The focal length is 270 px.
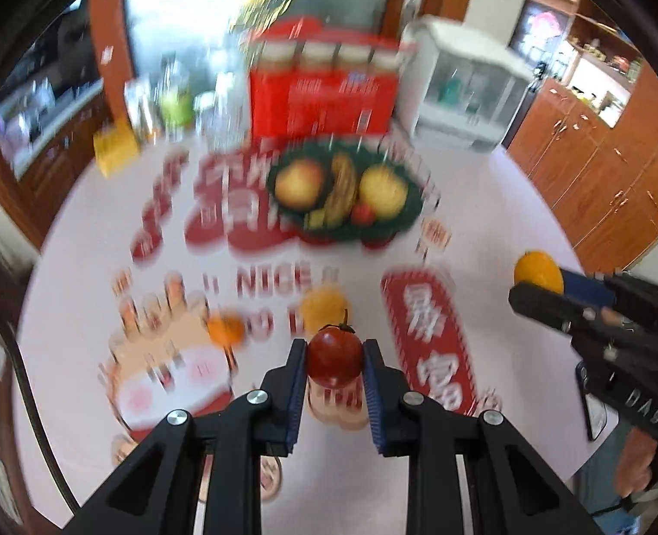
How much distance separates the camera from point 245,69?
0.417 meters

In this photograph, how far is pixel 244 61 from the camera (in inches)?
17.30

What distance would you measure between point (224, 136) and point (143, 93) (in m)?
0.284

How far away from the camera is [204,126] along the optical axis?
477 millimetres

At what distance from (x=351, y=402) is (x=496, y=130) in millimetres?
615

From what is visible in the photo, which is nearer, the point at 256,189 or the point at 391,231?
the point at 391,231

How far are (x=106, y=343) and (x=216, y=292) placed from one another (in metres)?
0.173

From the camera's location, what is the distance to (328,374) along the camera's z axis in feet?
0.357

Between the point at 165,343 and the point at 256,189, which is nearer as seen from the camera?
the point at 165,343

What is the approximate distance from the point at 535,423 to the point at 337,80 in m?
0.630

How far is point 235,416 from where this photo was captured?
0.203 ft

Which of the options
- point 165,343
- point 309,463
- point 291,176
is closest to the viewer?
point 309,463

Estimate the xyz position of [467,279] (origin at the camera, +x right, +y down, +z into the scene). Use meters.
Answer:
(0.201, 0.016, 0.350)

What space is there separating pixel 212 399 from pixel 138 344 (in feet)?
0.386

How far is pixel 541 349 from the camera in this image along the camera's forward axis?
301mm

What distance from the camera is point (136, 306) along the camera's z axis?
27.2 centimetres

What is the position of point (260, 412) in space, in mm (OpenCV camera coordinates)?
(-20, 42, 67)

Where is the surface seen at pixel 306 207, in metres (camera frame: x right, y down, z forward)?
(-0.030, -0.081, 0.355)

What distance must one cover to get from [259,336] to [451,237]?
31.9 cm

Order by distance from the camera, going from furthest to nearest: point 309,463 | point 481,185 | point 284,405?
1. point 481,185
2. point 309,463
3. point 284,405

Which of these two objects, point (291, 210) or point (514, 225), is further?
point (514, 225)

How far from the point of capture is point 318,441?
0.224 meters

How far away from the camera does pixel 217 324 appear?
0.245 meters
